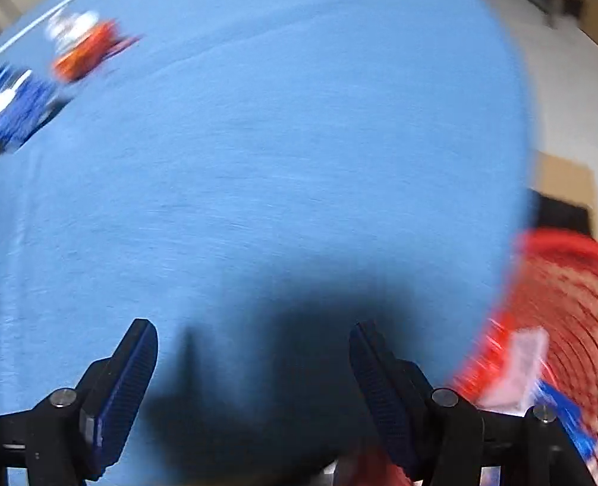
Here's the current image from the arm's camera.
point (x=455, y=324) camera distance - 14.3 centimetres
point (x=73, y=90) camera depth - 27.0 centimetres
straight-line distance point (x=455, y=324) to point (x=460, y=70) - 17.1 centimetres
shallower of point (x=178, y=209) and point (x=411, y=306) - point (x=411, y=306)
distance between point (x=411, y=306) and point (x=73, y=90) - 32.9 centimetres
depth at point (x=460, y=70) - 21.3 centimetres
